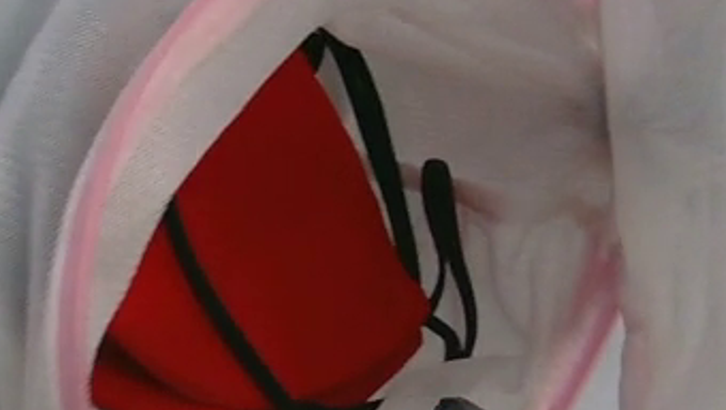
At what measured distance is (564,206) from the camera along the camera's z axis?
239 mm

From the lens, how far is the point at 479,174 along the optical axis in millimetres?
242

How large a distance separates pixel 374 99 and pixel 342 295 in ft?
0.16

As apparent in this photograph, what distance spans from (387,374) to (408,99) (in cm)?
6.9

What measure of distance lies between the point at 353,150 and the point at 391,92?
1.7 cm

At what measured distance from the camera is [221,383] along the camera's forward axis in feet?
0.68

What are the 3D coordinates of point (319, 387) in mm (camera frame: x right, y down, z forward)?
(-11, 45, 225)

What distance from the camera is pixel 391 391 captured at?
0.24 m

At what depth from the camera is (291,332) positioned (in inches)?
8.70

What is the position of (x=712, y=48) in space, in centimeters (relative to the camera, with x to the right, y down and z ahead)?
(6.3, -2.8, 18.7)

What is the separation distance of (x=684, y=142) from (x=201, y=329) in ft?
0.35

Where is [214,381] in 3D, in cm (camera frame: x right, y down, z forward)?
(-3.4, 4.0, 20.5)

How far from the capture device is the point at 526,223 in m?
0.24

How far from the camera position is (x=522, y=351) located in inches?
9.75

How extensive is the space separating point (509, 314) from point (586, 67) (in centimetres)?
6.6

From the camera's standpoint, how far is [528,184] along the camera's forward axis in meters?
0.24

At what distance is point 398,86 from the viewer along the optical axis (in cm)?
23.0
